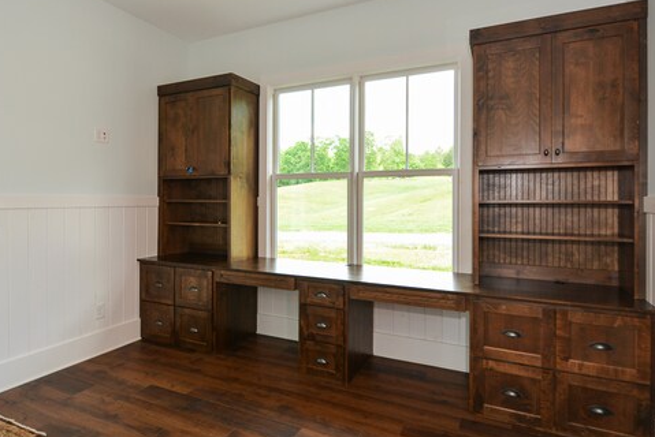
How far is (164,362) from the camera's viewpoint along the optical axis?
322 cm

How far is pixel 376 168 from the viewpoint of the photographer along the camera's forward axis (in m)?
3.39

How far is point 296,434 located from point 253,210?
6.65 ft

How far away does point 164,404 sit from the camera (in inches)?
101

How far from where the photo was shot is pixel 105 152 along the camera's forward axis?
335 cm

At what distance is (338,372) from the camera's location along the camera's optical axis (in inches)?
116

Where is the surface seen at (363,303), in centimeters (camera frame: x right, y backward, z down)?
(27, -316, 64)

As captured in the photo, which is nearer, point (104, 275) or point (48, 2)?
point (48, 2)

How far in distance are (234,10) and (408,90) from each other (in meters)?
1.67

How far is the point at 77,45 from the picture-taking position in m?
3.05

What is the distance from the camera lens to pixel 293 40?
360 centimetres

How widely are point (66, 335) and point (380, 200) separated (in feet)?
8.87

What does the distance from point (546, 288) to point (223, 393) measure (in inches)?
85.2

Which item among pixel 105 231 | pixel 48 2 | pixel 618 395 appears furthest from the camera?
pixel 105 231

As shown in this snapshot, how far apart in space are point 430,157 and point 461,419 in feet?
5.91

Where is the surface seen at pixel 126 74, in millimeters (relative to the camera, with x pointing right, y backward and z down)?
(-1821, -3489, -1308)

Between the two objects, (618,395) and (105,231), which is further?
(105,231)

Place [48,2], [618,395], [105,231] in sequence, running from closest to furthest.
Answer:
[618,395] → [48,2] → [105,231]

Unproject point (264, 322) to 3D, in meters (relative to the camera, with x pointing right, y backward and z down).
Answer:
(-0.60, -3.88, 0.98)

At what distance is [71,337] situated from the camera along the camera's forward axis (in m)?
3.16

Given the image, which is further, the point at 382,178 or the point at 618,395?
the point at 382,178

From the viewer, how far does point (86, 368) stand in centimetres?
309

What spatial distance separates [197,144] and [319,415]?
8.02 ft
